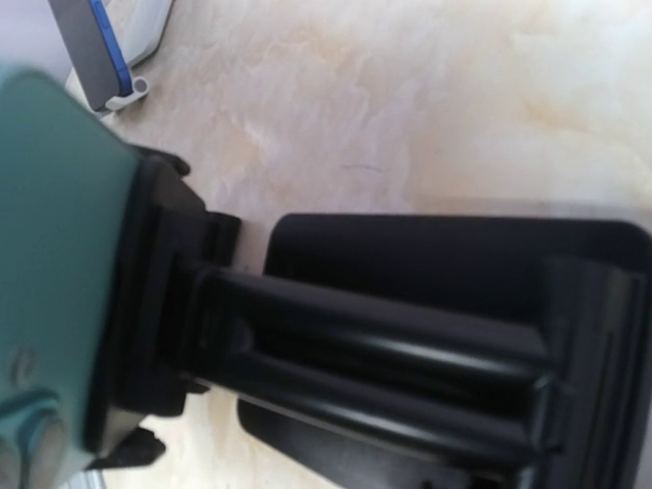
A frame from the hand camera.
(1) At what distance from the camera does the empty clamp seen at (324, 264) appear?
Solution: This image doesn't seem to have an empty clamp in it.
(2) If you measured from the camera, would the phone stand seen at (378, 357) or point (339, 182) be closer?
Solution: the phone stand seen at (378, 357)
